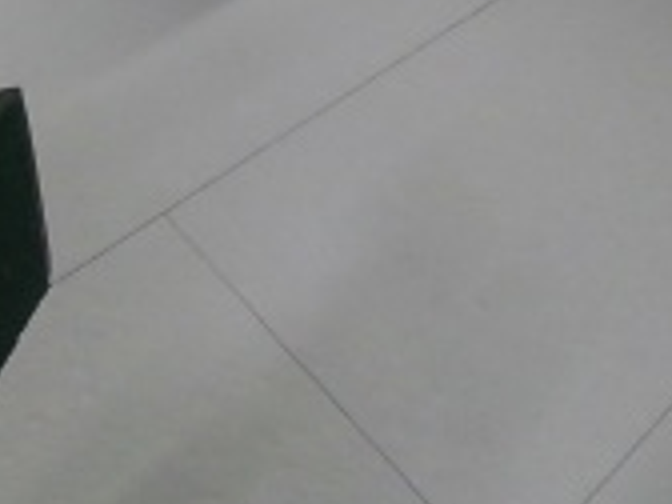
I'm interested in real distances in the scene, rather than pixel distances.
* **point-to-point distance the spot at pixel (670, 66)–the spot at pixel (382, 242):** 9.1 cm
* **the spot at pixel (630, 358)/the spot at pixel (670, 66) closer to camera:** the spot at pixel (630, 358)
* **depth to the spot at pixel (258, 502):** 14.8 cm
* **the spot at pixel (110, 418)-the spot at pixel (382, 242) closer to camera:** the spot at pixel (110, 418)
* **3D distance between the spot at pixel (258, 502) and the spot at pixel (630, 358):** 7.7 cm
* **the spot at pixel (74, 322) camera distance:** 15.9 cm
* **lens-to-spot at pixel (358, 474) distance:** 15.2 cm
* **estimated 3D distance, the spot at pixel (74, 322) to the spot at pixel (110, 418):** 2.0 cm
